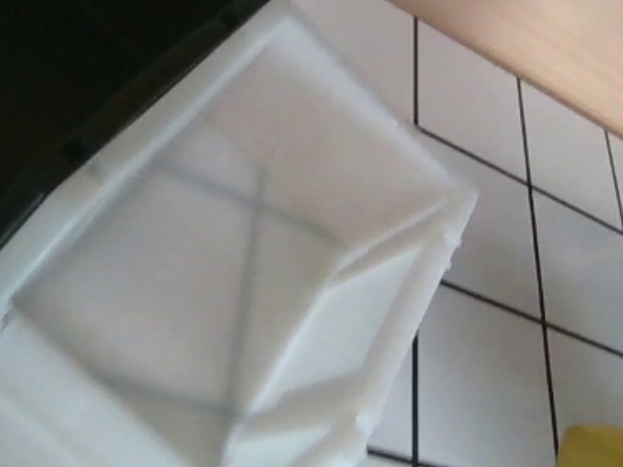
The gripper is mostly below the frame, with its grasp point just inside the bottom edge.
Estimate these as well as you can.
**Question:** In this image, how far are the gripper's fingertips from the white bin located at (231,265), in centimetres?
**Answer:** About 20.3 centimetres from the white bin located at (231,265).

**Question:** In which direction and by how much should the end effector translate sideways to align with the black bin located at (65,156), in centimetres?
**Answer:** Maybe 5.8 centimetres left.

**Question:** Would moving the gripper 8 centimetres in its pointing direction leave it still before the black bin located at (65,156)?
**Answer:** Yes

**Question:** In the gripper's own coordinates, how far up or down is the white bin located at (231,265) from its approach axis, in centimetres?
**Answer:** In the tool frame, the vertical correction needed to align with the white bin located at (231,265) is 7.9 centimetres down.

